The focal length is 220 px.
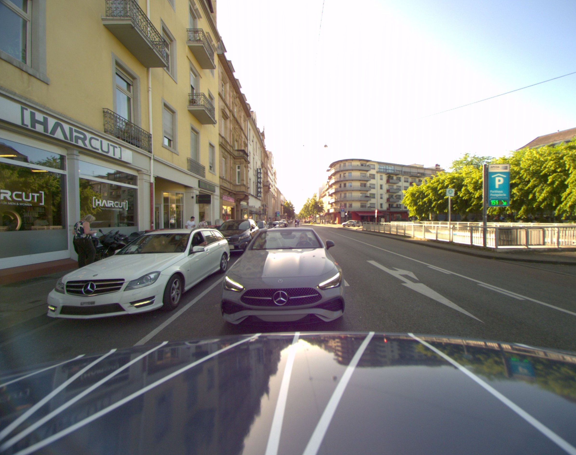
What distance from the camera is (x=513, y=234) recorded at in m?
9.11

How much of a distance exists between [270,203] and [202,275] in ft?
173

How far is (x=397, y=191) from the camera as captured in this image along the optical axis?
63919mm

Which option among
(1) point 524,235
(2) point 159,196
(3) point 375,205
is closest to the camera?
(1) point 524,235

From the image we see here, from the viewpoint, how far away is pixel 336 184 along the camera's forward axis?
64.2 m

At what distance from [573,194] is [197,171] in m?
24.7

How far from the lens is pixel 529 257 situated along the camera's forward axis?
8.40 meters

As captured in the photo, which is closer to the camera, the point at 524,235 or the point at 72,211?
the point at 72,211

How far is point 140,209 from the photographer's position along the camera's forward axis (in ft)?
32.4

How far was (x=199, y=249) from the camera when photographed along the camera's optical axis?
225 inches

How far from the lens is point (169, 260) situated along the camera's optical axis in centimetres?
460

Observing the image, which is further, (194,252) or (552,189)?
(552,189)

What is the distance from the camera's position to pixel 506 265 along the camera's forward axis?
776 centimetres

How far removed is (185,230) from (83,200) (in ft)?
107

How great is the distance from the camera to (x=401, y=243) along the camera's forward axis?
1507 cm

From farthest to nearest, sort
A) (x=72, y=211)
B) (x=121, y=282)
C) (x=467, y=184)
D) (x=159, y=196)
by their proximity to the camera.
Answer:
(x=467, y=184) > (x=159, y=196) > (x=72, y=211) > (x=121, y=282)

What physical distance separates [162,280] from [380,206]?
66.8 m

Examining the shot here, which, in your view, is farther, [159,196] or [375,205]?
[375,205]

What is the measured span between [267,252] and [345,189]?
57.6 meters

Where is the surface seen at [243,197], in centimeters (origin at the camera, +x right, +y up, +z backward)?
(-479, 322, -2400)

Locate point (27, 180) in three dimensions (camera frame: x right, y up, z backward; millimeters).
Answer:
(-11499, 2098, -10257)

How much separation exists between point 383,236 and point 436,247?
25.1 feet

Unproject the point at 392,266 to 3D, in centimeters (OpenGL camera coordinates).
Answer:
(364, -136, -749)
